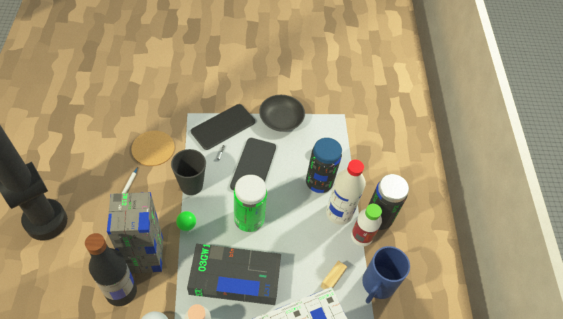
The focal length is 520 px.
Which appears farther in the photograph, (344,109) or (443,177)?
(344,109)

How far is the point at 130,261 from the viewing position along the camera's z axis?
38.98 inches

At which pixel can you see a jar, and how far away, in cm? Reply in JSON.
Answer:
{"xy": [249, 203], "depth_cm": 100.1}

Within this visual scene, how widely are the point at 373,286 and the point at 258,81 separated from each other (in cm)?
59.9

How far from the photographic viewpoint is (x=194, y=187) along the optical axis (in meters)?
1.11

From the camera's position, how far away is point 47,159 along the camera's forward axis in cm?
117.0

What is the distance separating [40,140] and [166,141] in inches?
11.13

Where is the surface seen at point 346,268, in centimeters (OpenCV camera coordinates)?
(13.0, 21.7, 105.0)

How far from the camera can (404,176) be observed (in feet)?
3.99

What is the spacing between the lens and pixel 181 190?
3.756 ft

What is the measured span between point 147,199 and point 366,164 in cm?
53.6

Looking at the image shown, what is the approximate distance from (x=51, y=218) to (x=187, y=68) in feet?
1.68

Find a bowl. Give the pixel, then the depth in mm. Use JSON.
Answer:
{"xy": [281, 112], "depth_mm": 1285}

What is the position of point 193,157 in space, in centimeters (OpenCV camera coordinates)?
(-18.7, -0.5, 111.8)

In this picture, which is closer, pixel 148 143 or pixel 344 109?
pixel 148 143

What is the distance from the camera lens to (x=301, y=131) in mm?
1263

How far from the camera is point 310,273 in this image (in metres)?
1.07

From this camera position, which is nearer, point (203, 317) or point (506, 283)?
point (203, 317)

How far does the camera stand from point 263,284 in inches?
39.57

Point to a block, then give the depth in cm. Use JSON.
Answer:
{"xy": [334, 276], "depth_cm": 103.8}
